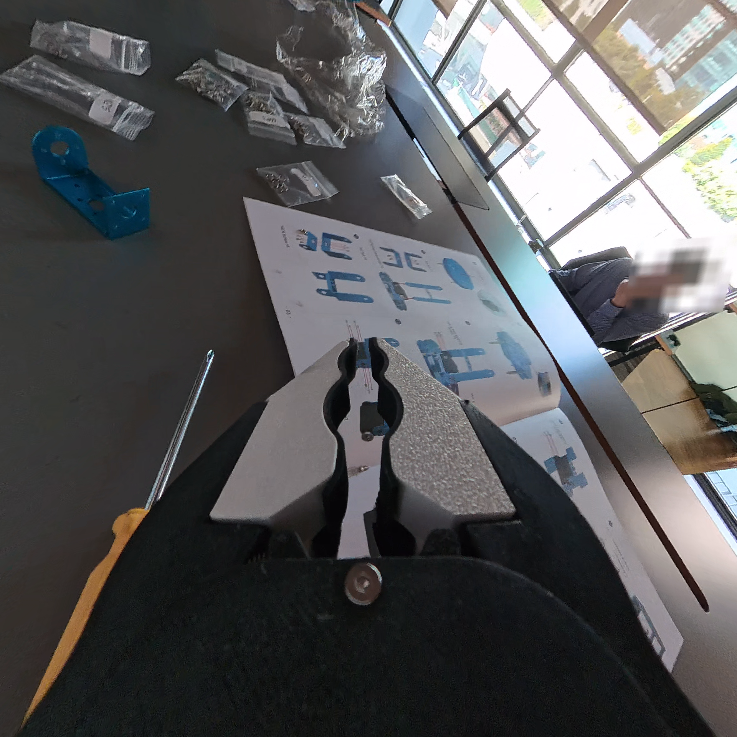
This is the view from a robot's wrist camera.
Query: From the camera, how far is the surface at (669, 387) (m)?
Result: Roughly 2.673 meters
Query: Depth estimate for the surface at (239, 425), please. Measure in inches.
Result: Roughly 3.4 inches
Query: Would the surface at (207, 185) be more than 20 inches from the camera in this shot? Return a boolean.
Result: False
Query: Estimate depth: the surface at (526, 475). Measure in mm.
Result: Roughly 73 millimeters
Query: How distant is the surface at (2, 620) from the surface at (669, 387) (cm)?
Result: Roughly 374.5 centimeters
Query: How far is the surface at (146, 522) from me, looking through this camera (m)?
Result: Roughly 0.063 meters
